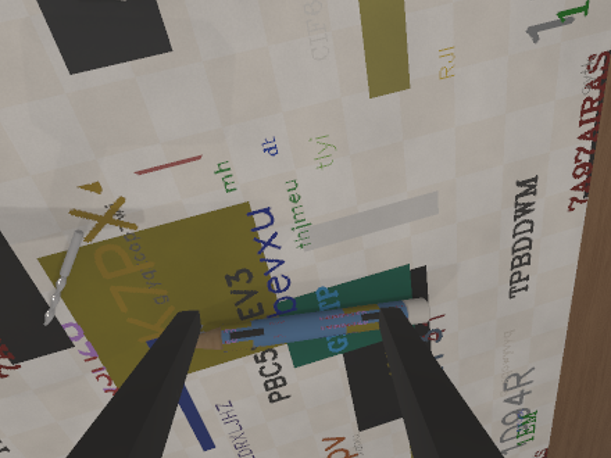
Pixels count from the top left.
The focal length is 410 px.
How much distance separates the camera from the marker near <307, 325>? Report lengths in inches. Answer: 8.6 in.
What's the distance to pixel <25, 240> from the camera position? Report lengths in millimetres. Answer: 178 mm.
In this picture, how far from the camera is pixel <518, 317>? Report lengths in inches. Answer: 10.6 in.
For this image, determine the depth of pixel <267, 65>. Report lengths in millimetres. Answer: 168 mm.
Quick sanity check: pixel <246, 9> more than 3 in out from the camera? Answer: Yes.
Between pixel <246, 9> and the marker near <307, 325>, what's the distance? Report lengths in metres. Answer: 0.151 m.
